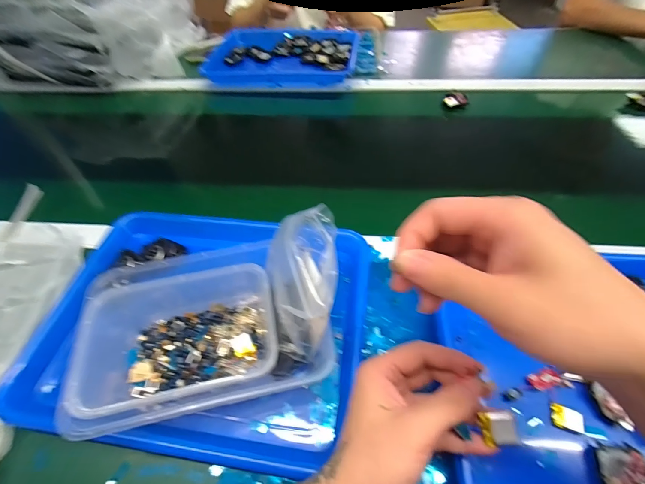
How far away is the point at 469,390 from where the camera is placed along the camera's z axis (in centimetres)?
20.9

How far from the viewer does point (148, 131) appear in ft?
2.568

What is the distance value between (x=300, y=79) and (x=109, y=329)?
0.601 metres

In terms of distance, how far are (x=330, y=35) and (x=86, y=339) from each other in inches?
30.45

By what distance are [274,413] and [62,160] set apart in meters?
0.950

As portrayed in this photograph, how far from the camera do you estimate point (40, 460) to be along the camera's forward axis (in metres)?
0.273

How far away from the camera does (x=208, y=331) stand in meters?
0.324

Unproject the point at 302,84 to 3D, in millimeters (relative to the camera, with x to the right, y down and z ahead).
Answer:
(-45, -343, 682)

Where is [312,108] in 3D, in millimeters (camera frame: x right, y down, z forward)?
(-25, -326, 765)

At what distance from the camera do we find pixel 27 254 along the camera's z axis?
1.271ft

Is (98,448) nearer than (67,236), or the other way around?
(98,448)

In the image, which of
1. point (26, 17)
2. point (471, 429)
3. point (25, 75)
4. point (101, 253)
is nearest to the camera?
point (471, 429)

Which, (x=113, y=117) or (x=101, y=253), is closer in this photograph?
(x=101, y=253)

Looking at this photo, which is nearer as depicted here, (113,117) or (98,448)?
(98,448)

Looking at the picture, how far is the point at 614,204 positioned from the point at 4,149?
1862mm

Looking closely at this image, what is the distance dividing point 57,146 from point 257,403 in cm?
94.0

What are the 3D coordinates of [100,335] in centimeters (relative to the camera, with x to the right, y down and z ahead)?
(-20.4, 8.6, 28.8)

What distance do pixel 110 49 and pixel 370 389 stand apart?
79.9 centimetres

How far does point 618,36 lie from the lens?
75.5 cm

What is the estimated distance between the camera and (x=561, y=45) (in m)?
0.853

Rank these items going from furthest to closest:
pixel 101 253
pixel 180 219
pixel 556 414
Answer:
1. pixel 180 219
2. pixel 101 253
3. pixel 556 414

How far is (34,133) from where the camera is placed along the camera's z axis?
78.2 cm

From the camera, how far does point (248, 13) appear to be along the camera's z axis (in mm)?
853
